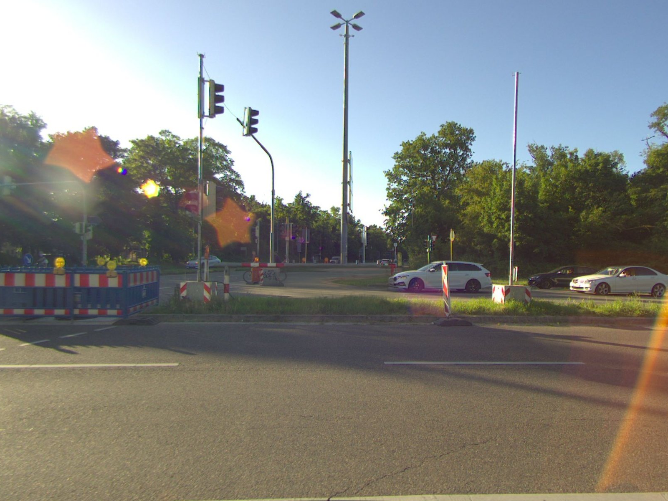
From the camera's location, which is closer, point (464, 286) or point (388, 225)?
point (464, 286)

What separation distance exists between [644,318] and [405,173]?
167 ft

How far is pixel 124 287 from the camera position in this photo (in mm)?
8787

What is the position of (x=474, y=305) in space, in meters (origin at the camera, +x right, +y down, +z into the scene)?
(3.41, 1.29, 9.85)

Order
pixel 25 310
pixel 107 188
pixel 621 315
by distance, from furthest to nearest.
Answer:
pixel 107 188, pixel 621 315, pixel 25 310

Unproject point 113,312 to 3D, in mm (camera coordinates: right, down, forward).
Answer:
(-4532, 1218, 8555)

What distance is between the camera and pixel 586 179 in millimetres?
42671

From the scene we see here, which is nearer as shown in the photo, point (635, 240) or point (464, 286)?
point (464, 286)

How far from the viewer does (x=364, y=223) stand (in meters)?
27.7

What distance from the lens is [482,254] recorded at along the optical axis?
3952 centimetres

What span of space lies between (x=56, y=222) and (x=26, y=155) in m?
7.33

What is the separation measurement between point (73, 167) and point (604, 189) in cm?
5694

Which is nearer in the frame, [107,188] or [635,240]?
[635,240]

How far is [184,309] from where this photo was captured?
9.21 meters

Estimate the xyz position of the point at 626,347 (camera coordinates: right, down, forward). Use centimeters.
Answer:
(486, 156, 671)

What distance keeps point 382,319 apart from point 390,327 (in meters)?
1.47

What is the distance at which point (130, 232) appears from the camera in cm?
5838

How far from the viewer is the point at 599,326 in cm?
868

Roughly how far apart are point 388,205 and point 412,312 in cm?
5068

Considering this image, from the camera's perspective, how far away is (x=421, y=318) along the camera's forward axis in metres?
9.34

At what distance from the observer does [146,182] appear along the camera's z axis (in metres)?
59.0

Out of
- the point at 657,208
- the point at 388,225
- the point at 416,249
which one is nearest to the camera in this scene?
the point at 657,208

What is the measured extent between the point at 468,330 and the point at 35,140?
187ft
